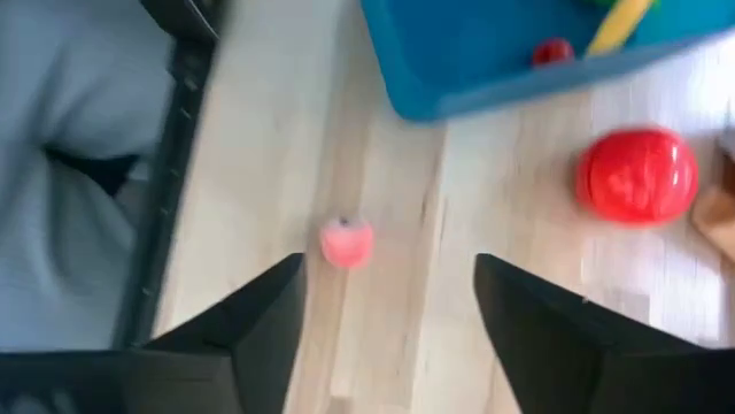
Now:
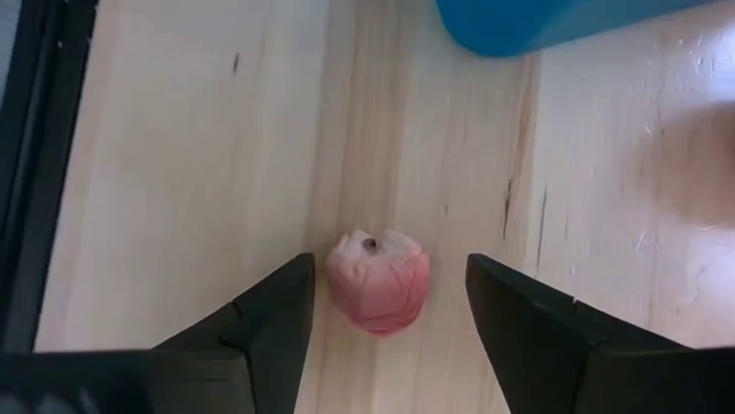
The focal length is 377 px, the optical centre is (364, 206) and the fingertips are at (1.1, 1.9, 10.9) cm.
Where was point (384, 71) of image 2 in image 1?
[357, 131]
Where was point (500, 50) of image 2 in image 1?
[419, 114]
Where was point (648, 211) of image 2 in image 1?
[507, 217]
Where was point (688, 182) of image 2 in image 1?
[531, 198]
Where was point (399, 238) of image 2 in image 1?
[359, 220]
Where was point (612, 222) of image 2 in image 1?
[485, 221]
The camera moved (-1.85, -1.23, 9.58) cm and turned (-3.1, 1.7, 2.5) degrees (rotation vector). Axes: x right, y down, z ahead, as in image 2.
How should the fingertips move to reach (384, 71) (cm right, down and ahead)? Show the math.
Match in image 1: (357, 131)
Lens distortion: small
Without the rotation = (357, 131) rotated by (3.1, -1.7, -2.5) degrees = (342, 110)
Parallax in x = 342 - 384 = -42 px
Pixels from centre = 342 - 364 = -22 px
Depth = (focal length * move right - pixels from centre * move ahead) / parallax = (377 * (-1.85) - (-22) * 9.58) / (-42) = (-697.45 - (-210.76)) / (-42) = -486.69 / (-42) = 11.6 cm
Right of the camera = (x - centre x) * depth / focal length = (384 - 364) * 11.6 / 377 = 0.6 cm
Down from the camera = (y - centre y) * depth / focal length = (71 - 206) * 11.6 / 377 = -4.2 cm
Offset = (right, down, depth) - fingertips = (0.6, -4.2, 11.6) - (1.1, 1.9, 10.9) = (-0.5, -6.1, 0.7) cm
Would the fingertips close on that exact spot? no
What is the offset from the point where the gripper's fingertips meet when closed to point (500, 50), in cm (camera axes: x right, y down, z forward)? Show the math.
Match in image 1: (419, 114)
Lens distortion: small
Without the rotation = (419, 114) rotated by (3.1, -1.7, -2.5) degrees = (404, 90)
Parallax in x = 404 - 500 = -96 px
Pixels from centre = 404 - 364 = 40 px
Depth = (focal length * move right - pixels from centre * move ahead) / parallax = (377 * (-1.85) - 40 * 9.58) / (-96) = (-697.45 - 383.2) / (-96) = -1080.65 / (-96) = 11.3 cm
Right of the camera = (x - centre x) * depth / focal length = (500 - 364) * 11.3 / 377 = 4.1 cm
Down from the camera = (y - centre y) * depth / focal length = (50 - 206) * 11.3 / 377 = -4.7 cm
Offset = (right, down, depth) - fingertips = (4.1, -4.7, 11.3) - (1.1, 1.9, 10.9) = (3.0, -6.6, 0.4) cm
Would the fingertips close on that exact spot? no
